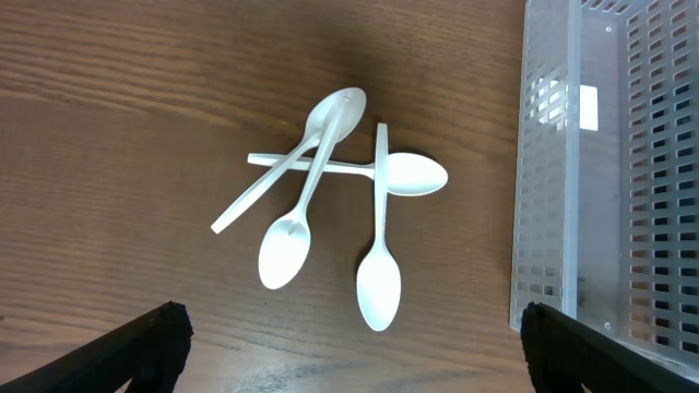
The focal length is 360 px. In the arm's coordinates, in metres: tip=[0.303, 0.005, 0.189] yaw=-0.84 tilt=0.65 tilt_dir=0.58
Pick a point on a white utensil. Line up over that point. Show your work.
White utensil: pixel (326, 108)
Going straight down, the gripper lands at: (320, 283)
Error right in the image ≈ -0.001 m
Error up in the image ≈ 0.146 m
Image right, in the arm's axes = (cos(yaw), sin(yaw)) = (cos(-0.84), sin(-0.84)) = (0.667, -0.745)
Image up, in the arm's axes = (-sin(yaw), cos(yaw)) = (0.745, 0.667)
Move = error right × image right + error up × image up = -0.001 × (0.667, -0.745) + 0.146 × (0.745, 0.667) = (0.108, 0.098) m
Goal = tip + move = (0.303, 0.005) + (0.108, 0.098) = (0.411, 0.103) m
Length of the move = √(0.108² + 0.098²) = 0.146 m
Already lined up (within 0.02 m)? 0.146 ≥ 0.02, so no
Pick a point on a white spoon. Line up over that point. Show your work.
White spoon: pixel (379, 273)
Going straight down, the gripper lands at: (320, 283)
Error right in the image ≈ 0.046 m
Error up in the image ≈ 0.009 m
Image right, in the arm's axes = (cos(yaw), sin(yaw)) = (cos(-0.84), sin(-0.84)) = (0.667, -0.745)
Image up, in the arm's axes = (-sin(yaw), cos(yaw)) = (0.745, 0.667)
Move = error right × image right + error up × image up = 0.046 × (0.667, -0.745) + 0.009 × (0.745, 0.667) = (0.037, -0.028) m
Goal = tip + move = (0.303, 0.005) + (0.037, -0.028) = (0.340, -0.023) m
Length of the move = √(0.037² + (-0.028)²) = 0.046 m
Already lined up (within 0.02 m)? 0.046 ≥ 0.02, so no
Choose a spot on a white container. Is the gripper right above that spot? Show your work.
White container: pixel (605, 251)
Going straight down, the gripper lands at: (320, 283)
Error right in the image ≈ 0.255 m
Error up in the image ≈ 0.028 m
Image right, in the arm's axes = (cos(yaw), sin(yaw)) = (cos(-0.84), sin(-0.84)) = (0.667, -0.745)
Image up, in the arm's axes = (-sin(yaw), cos(yaw)) = (0.745, 0.667)
Move = error right × image right + error up × image up = 0.255 × (0.667, -0.745) + 0.028 × (0.745, 0.667) = (0.191, -0.171) m
Goal = tip + move = (0.303, 0.005) + (0.191, -0.171) = (0.494, -0.166) m
Length of the move = √(0.191² + (-0.171)²) = 0.256 m
Lined up (within 0.02 m)? 0.256 ≥ 0.02, so no
